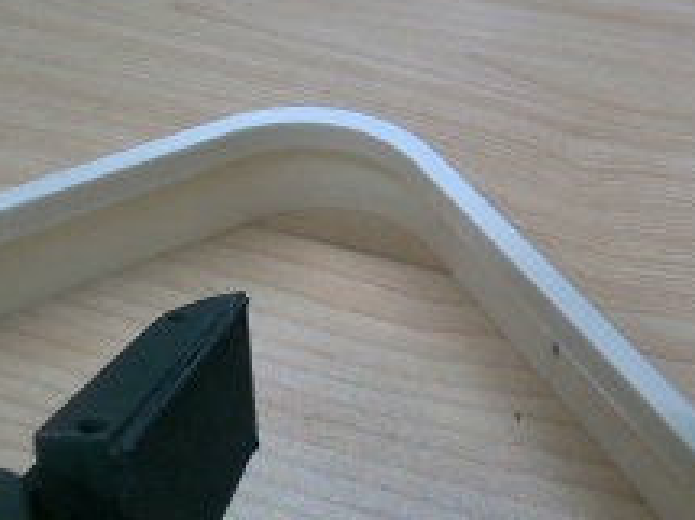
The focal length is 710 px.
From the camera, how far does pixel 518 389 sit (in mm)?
150

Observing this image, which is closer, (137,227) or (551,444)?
(551,444)

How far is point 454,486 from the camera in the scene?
5.39 inches

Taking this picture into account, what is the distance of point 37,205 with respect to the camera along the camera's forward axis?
0.522 feet

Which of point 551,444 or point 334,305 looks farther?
point 334,305

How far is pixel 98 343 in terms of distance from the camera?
0.563ft

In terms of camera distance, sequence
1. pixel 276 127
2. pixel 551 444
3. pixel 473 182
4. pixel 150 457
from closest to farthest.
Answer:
pixel 150 457 < pixel 551 444 < pixel 276 127 < pixel 473 182

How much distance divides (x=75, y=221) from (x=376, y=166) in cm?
6.9

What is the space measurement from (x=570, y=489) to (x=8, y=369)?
127mm

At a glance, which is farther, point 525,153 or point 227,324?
point 525,153

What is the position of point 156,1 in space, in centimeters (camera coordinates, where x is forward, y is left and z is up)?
(28.3, 7.1, 9.8)

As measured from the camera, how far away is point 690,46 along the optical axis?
9.32 inches

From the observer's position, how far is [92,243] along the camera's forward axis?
17.6 cm

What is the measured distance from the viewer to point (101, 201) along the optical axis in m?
0.165

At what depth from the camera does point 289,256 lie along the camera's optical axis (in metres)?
0.185

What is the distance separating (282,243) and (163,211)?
0.030 m

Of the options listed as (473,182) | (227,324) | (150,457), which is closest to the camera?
(150,457)

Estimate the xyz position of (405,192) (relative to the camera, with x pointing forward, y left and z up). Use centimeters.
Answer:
(17.3, -1.5, 1.7)

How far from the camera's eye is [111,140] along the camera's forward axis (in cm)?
22.5

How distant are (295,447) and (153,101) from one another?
0.136m

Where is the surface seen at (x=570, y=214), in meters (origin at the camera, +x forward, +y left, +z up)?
(0.186, -0.061, 0.012)

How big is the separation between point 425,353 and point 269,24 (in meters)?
0.157

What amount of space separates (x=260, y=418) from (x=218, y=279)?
43 mm
